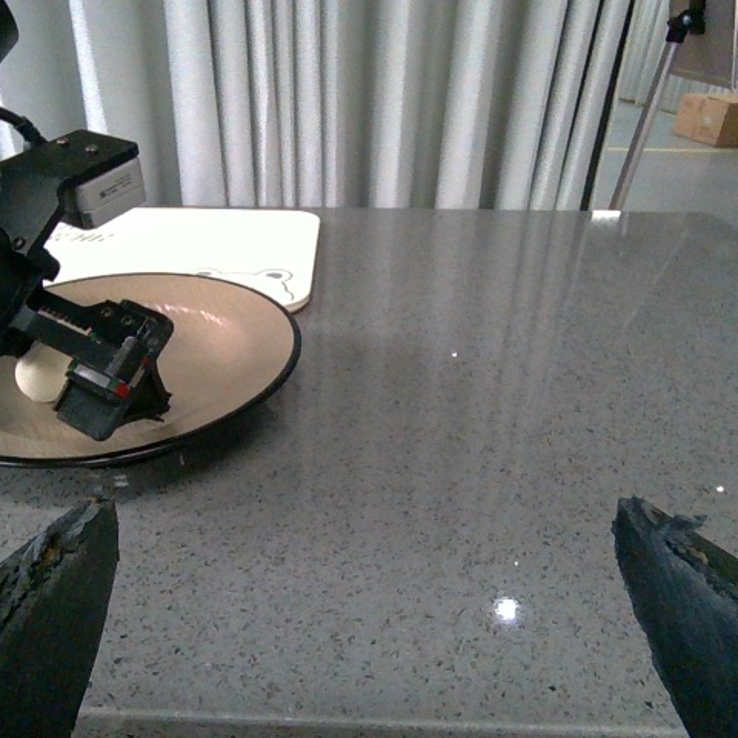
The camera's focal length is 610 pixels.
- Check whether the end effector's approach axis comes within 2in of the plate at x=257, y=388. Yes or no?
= No.
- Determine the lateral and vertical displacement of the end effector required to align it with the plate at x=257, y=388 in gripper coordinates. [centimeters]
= left: 3.3, then down: 9.9
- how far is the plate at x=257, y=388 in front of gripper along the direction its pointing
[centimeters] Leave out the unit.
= 20.4
